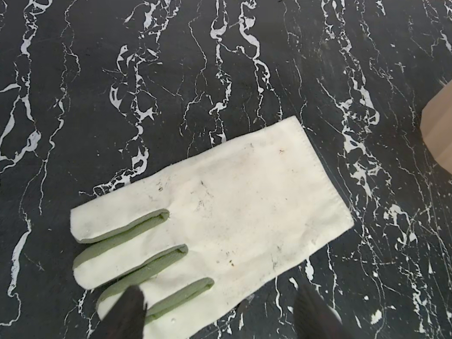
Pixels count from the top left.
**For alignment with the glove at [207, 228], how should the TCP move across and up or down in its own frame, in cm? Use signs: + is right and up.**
[-1.5, -10.8]

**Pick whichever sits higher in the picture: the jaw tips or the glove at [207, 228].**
the glove at [207, 228]

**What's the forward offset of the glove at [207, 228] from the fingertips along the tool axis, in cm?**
14.6

